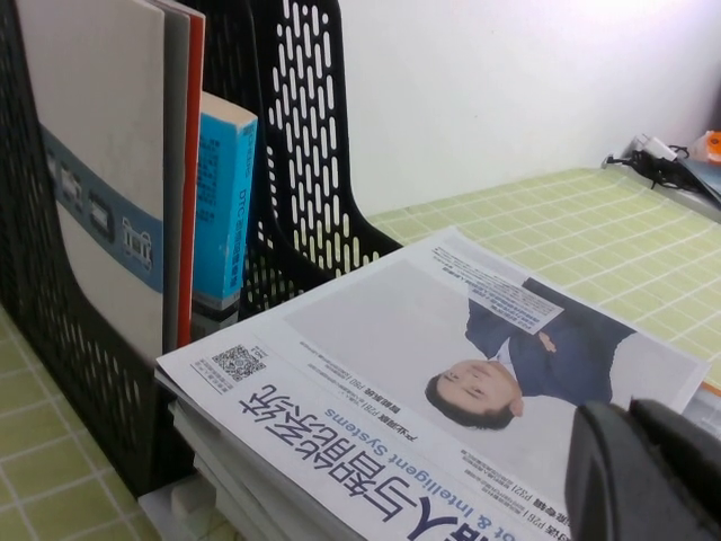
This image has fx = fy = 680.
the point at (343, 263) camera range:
598 mm.
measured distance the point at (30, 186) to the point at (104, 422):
162 mm.
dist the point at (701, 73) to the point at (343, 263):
941 mm.
